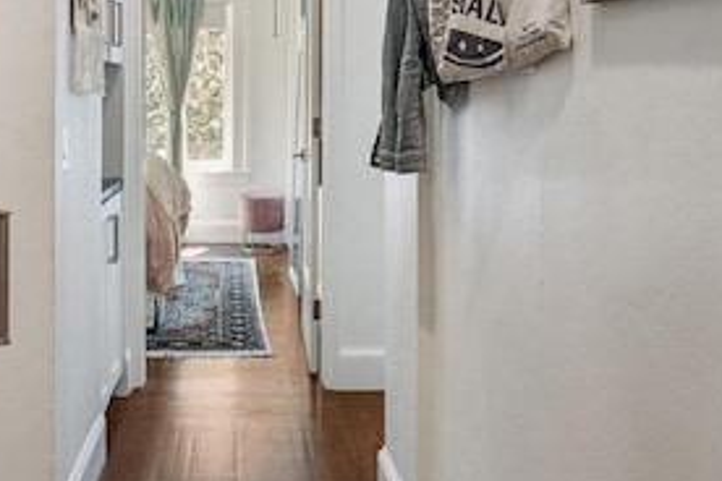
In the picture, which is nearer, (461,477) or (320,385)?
(461,477)

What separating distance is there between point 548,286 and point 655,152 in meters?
0.43

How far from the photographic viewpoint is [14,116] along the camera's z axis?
2.21 meters

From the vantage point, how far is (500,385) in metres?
1.83

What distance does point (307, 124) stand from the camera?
4.61 m

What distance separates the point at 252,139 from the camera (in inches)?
326

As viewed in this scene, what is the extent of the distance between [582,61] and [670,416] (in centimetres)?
49

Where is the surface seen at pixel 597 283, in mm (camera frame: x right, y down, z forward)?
(302, 52, 1348)

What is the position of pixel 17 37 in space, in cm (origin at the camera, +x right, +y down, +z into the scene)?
(-81, -48, 219)

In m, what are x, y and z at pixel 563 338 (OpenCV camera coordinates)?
(0.28, 0.14, 1.48)

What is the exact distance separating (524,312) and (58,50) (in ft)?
4.18

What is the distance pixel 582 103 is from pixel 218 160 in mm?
7155

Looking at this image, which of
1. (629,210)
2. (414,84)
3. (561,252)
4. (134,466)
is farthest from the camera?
(134,466)

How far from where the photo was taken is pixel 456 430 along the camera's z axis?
2179 mm

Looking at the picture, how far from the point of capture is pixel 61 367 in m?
2.46

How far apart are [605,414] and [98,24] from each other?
1.98 metres

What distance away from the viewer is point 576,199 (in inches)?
55.8

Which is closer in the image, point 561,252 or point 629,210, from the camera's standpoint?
point 629,210

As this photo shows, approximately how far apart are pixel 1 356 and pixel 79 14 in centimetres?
90

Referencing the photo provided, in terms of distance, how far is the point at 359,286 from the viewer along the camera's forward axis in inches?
164

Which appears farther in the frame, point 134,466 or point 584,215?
point 134,466

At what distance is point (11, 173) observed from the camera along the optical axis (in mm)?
2227

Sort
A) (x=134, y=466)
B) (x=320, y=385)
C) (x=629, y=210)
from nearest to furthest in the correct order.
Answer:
(x=629, y=210) → (x=134, y=466) → (x=320, y=385)
